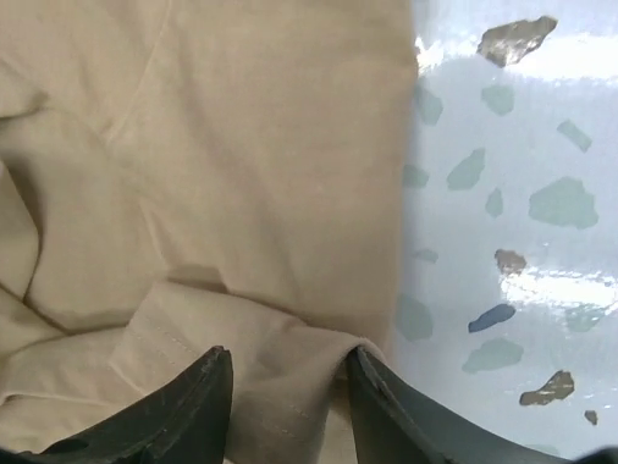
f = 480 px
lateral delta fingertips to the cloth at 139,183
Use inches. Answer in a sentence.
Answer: It comes to 2.1 inches to the left.
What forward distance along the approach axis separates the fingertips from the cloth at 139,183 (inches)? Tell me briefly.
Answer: Around 2.3 inches to go.
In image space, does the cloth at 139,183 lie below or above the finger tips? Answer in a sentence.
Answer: In the picture, the cloth at 139,183 is above the finger tips.
